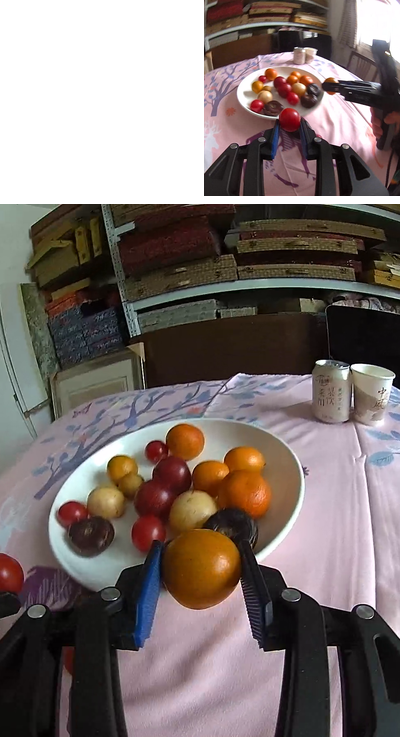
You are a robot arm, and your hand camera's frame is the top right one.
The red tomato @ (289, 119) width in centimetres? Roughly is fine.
3 cm
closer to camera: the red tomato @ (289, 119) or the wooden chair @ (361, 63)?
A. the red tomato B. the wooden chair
A.
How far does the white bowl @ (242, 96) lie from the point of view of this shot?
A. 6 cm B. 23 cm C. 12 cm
B.
